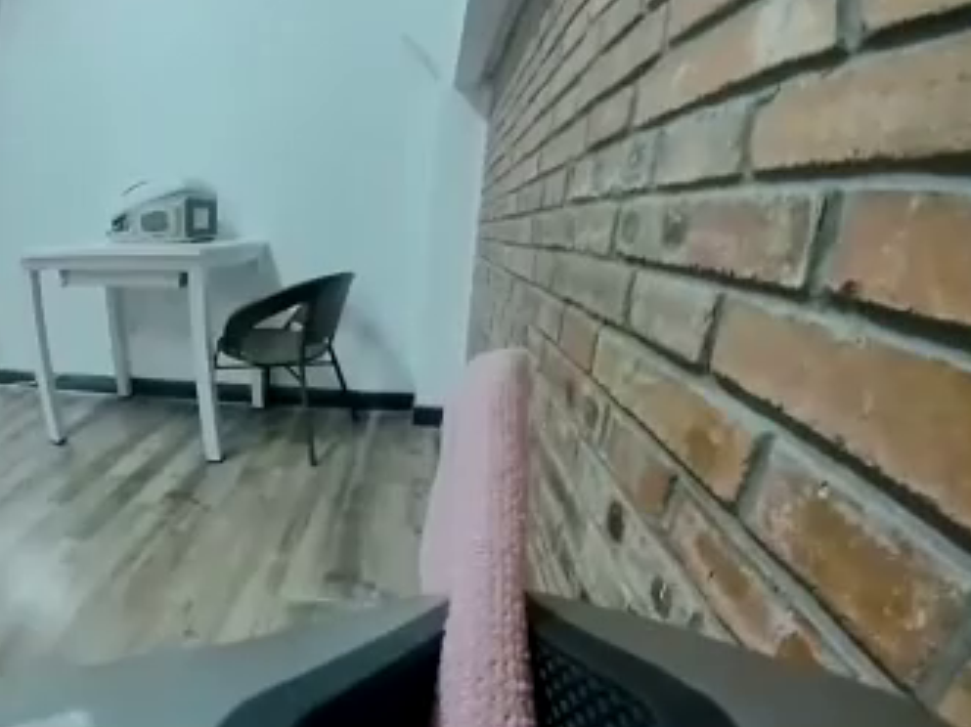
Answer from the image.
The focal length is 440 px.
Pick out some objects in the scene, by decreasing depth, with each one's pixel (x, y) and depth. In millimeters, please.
- black chair: [291, 329]; 1810 mm
- white machine: [148, 212]; 1337 mm
- white table: [112, 268]; 1224 mm

